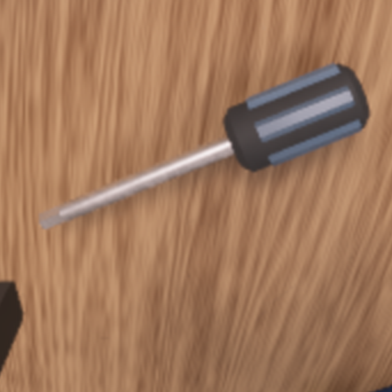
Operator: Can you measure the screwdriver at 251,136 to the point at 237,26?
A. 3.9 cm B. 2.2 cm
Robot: A. 3.9 cm
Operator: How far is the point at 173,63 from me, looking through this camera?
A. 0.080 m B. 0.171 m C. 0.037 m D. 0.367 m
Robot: B. 0.171 m
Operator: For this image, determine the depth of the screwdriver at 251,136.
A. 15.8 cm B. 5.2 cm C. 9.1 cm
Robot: A. 15.8 cm
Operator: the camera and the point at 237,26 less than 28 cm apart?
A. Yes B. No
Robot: A. Yes
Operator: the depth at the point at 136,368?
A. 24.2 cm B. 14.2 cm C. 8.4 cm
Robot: A. 24.2 cm
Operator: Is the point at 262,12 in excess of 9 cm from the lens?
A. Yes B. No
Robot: A. Yes
